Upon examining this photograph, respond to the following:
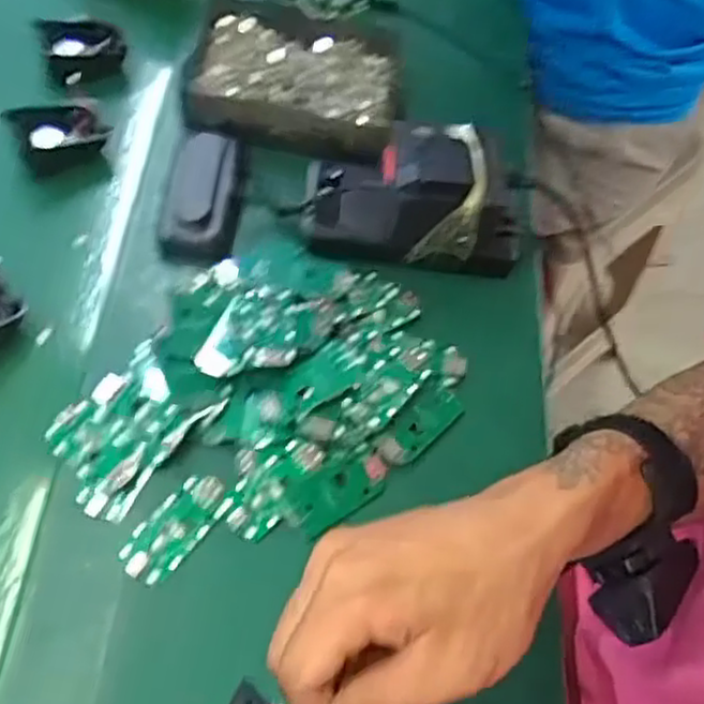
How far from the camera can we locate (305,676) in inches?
10.93

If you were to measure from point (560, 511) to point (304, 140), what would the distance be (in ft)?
1.206

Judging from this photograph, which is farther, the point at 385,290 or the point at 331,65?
the point at 331,65

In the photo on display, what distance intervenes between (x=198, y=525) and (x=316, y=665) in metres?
0.182

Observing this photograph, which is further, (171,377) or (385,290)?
(385,290)

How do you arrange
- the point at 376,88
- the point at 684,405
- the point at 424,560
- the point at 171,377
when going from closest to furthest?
1. the point at 424,560
2. the point at 684,405
3. the point at 171,377
4. the point at 376,88

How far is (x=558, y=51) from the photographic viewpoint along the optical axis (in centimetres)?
73.3

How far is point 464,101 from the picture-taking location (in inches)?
29.18

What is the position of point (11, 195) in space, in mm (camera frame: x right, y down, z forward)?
(-316, -145, 722)

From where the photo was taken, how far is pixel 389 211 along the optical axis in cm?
51.5

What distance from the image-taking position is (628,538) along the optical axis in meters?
0.366

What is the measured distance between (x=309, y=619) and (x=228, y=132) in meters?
0.399

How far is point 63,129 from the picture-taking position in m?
0.564

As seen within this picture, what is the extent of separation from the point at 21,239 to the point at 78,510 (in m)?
0.381

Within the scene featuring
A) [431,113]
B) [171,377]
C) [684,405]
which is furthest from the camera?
[431,113]

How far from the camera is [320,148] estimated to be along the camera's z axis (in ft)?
1.922

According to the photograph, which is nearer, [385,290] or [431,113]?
[385,290]

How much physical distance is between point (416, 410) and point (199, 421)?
5.29 inches

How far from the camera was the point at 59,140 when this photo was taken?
56.6 centimetres

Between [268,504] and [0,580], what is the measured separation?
0.152 m

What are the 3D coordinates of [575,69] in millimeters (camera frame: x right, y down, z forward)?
(216, -272, 747)

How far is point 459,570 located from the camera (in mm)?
280

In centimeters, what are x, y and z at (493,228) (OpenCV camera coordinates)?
(10.2, -8.8, 55.7)
